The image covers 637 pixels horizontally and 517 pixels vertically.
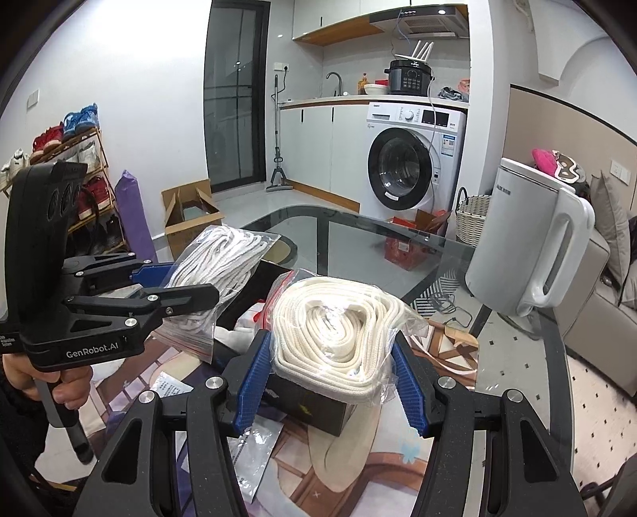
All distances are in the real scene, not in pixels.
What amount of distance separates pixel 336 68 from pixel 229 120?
47.56 inches

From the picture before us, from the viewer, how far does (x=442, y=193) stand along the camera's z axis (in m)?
1.17

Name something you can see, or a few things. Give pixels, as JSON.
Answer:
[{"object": "shoe rack", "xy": [85, 186]}]

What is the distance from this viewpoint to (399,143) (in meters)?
1.19

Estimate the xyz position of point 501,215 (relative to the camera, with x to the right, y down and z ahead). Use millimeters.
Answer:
(248, -86, 282)

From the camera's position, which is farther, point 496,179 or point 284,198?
point 284,198

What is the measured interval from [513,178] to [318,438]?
381mm

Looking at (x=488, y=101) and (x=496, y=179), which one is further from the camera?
(x=488, y=101)

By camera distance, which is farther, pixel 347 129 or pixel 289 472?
pixel 347 129

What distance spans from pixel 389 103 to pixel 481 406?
1.53 m

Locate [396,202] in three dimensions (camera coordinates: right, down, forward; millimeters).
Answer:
(379, -415, 1313)

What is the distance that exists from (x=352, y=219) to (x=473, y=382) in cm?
47.4

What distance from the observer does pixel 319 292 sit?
0.13 metres

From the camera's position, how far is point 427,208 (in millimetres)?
1244

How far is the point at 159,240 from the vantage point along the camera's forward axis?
128.8 cm

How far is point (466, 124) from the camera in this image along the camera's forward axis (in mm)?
929

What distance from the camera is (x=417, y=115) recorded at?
104.5cm

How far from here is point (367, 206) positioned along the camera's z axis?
160.9cm
